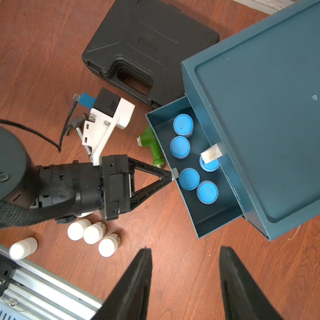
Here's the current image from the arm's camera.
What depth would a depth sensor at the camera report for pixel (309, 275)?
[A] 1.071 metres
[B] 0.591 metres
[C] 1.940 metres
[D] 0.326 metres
[D]
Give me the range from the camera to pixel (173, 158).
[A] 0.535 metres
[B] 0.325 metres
[B]
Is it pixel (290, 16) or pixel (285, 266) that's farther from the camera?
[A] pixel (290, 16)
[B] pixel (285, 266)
[B]
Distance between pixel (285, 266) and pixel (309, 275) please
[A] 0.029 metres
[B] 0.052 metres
[B]
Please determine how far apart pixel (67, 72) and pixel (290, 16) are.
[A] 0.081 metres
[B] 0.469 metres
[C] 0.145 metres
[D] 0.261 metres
[B]
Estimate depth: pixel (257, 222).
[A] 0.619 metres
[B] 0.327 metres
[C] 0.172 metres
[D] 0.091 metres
[C]
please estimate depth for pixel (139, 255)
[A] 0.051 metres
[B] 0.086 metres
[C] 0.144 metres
[B]
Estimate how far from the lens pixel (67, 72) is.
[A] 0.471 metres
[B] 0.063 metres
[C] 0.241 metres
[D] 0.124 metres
[A]
